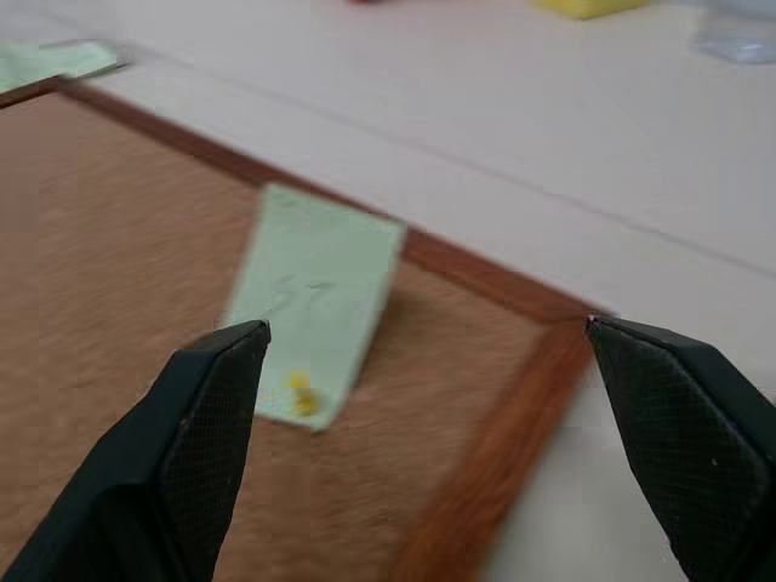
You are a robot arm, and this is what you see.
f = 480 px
Q: Check the length of the note. Roughly is fine.
A: ~72 millimetres
Q: From the camera, how far is the yellow pin? Roughly is fine.
A: ~151 millimetres
Q: is the note thinner than 30 millimetres across
(Y/N)
A: N
Q: Along the viewing direction, how far away is the note? Roughly is fine.
A: ~158 millimetres
